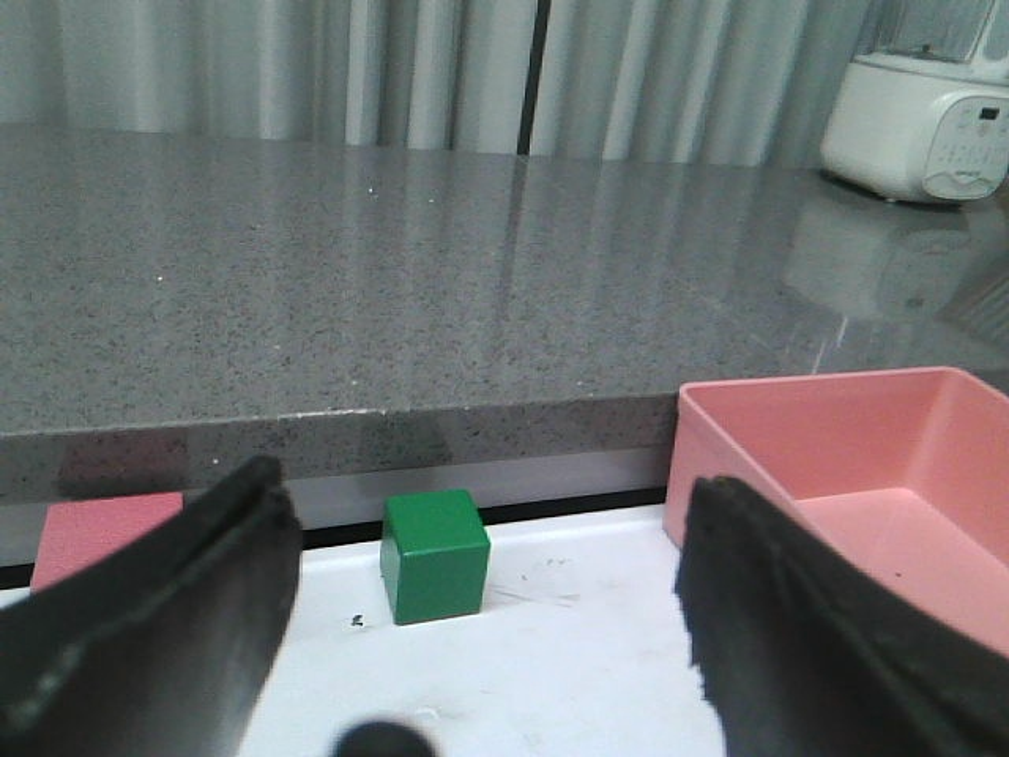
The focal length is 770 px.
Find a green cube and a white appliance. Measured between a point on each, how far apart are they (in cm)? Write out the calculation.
Green cube: at (435, 544), depth: about 40.1 cm
White appliance: at (919, 119), depth: about 99.0 cm
Difference in the image plane: about 68.3 cm
Depth difference = 99.0 - 40.1 = 58.9 cm
Total distance = sqrt(difference in the image plane^2 + depth difference^2) = sqrt(68.3^2 + 58.9^2) = 90.2 cm
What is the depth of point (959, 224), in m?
1.011
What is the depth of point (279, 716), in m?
0.358
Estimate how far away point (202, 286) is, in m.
0.538
